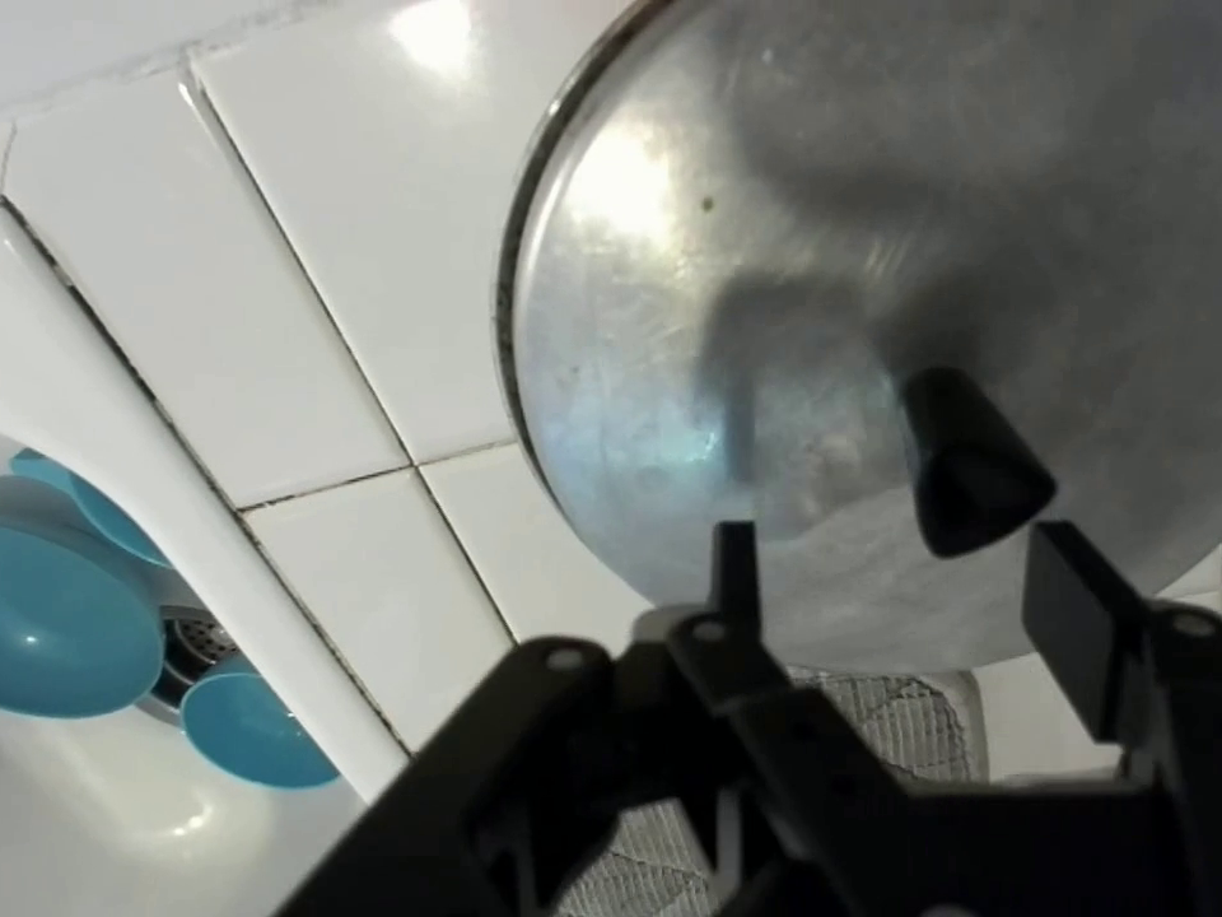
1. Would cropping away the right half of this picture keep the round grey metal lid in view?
no
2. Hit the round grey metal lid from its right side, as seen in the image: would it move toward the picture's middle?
yes
